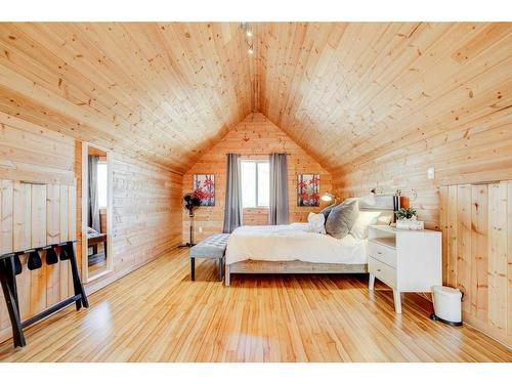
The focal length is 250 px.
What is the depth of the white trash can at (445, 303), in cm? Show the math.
Endpoints: (447, 286), (447, 323)
Physical size ≈ 33.3 cm
Size in pixels = 323 − 286 = 37 px
Depth = focal length × physical size ÷ size in pixels = 250 × 33.3 ÷ 37 = 225.0 cm
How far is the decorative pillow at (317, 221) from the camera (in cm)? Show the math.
Endpoints: (316, 213), (316, 233)
Physical size ≈ 29.5 cm
Size in pixels = 233 − 213 = 20 px
Depth = focal length × physical size ÷ size in pixels = 250 × 29.5 ÷ 20 = 368.8 cm
